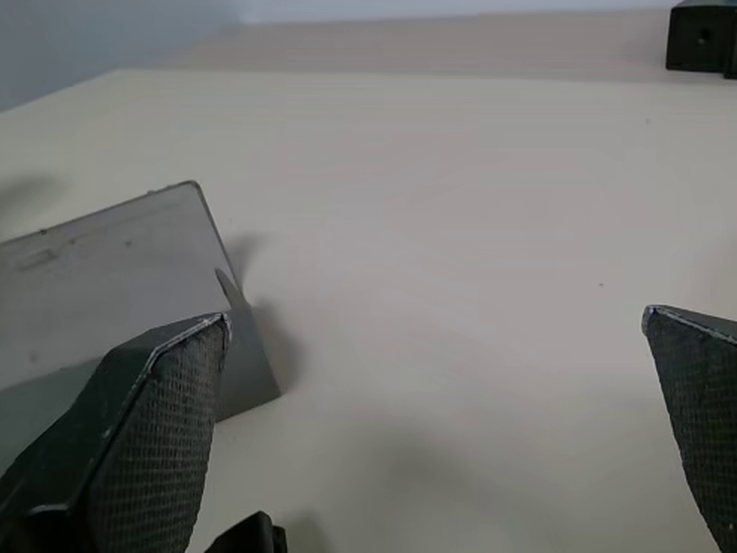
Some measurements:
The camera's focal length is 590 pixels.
Which is nearer to us in this shot, the point at column 0, row 440 or the point at column 707, row 334?
Answer: The point at column 707, row 334.
Which is nearer to us in this shot, the point at column 259, row 378 or the point at column 507, row 516?
Answer: The point at column 507, row 516.
Which is nearer to us in this shot, the point at column 513, row 508 or the point at column 112, row 290?
Answer: The point at column 513, row 508.
Based on this photo, what's the distance between the point at column 248, row 311 and the point at column 507, row 516? A rough figure will do.
Answer: 9 centimeters.
Give me the range from the camera to the point at column 248, row 311. A rough figure will do.
Answer: 18 centimeters.
